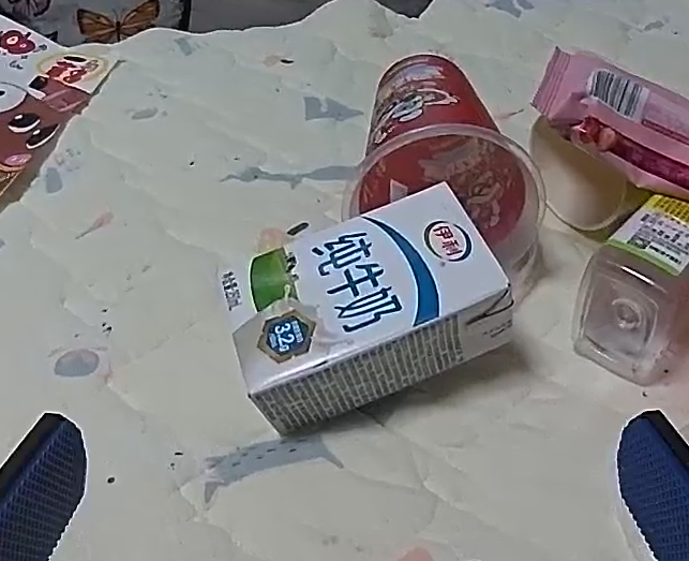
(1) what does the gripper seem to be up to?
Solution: probably reaching to pick up a carton
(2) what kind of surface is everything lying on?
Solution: a pale quilted fabric with a printed pattern
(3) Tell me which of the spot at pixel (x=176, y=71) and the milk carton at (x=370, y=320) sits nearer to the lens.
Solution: The milk carton at (x=370, y=320) is closer to the camera.
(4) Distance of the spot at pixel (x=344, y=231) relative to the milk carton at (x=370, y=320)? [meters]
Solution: roughly 0.045 m
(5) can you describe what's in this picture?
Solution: an open gripper faces a white and blue milk carton lying by a tipped-over red cup, with a pink packet, a clear plastic container and other packaging around them.
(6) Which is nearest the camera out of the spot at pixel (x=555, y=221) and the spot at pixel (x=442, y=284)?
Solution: The spot at pixel (x=442, y=284), it seems.
